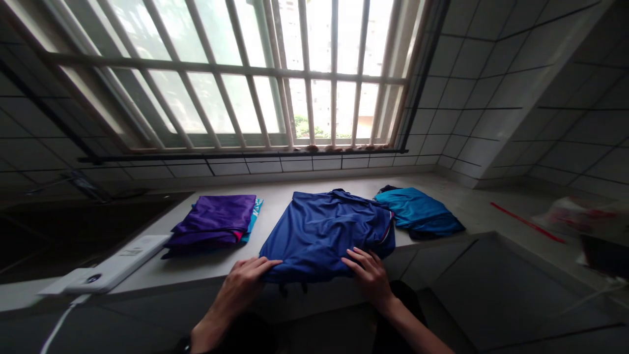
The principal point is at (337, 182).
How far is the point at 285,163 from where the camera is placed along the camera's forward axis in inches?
29.45

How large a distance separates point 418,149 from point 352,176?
1.377ft

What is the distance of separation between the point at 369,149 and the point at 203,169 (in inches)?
30.83

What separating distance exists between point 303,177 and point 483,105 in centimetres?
90.7

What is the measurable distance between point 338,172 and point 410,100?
1.759 ft

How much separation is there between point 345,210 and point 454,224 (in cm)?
33.5

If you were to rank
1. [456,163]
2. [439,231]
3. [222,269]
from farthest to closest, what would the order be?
[456,163] → [439,231] → [222,269]

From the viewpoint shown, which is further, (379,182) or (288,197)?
(379,182)

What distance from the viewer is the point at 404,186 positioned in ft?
2.584

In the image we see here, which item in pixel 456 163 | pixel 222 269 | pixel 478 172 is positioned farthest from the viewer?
pixel 456 163

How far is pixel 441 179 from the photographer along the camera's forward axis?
2.823 ft

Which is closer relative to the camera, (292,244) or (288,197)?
(292,244)

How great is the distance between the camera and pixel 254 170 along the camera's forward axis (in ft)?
2.410

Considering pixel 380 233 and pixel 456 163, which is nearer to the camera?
pixel 380 233

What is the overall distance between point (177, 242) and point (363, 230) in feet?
1.512

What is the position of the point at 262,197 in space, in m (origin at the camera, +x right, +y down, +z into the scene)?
(-0.316, 0.085, 0.649)

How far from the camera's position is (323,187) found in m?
0.758

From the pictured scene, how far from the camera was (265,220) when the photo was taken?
0.511 m

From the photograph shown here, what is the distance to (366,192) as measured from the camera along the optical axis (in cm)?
71.0

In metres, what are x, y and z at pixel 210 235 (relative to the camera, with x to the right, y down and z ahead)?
(-0.306, 0.170, 0.370)

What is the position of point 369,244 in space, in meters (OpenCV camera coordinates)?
(0.080, 0.211, 0.396)

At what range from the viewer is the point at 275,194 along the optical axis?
0.675 metres

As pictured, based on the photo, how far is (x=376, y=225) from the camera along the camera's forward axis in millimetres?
474
